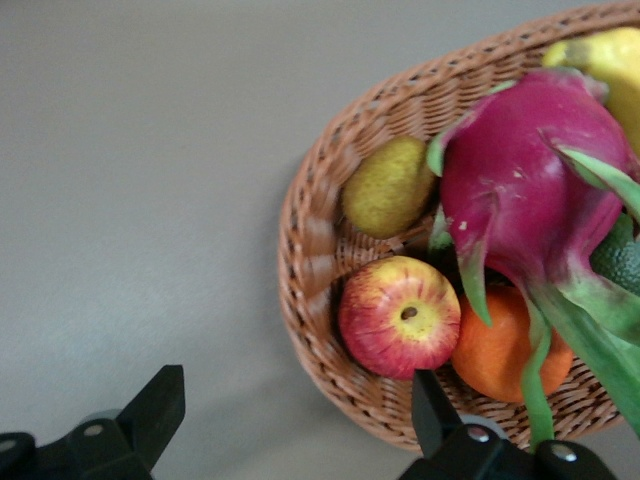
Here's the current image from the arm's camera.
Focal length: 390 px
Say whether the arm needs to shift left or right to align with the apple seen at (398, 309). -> Hmm, right.
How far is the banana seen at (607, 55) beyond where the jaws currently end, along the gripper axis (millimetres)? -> Looks like 92 mm.
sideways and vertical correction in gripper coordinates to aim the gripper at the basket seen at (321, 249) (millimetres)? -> The gripper should go 9 mm to the right and 51 mm up.
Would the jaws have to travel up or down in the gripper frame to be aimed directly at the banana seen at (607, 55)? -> In the gripper frame, pointing straight at the banana seen at (607, 55) requires the gripper to move up.
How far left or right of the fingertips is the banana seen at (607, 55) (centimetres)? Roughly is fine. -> Should be 19 cm to the right.
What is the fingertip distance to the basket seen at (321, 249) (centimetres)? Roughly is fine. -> 11 cm from the fingertips.
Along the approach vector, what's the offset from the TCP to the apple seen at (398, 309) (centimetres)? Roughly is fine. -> The apple seen at (398, 309) is 5 cm ahead.
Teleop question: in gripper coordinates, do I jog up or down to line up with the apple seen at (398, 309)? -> For pointing at the apple seen at (398, 309), the required vertical shift in the gripper's own frame is up.
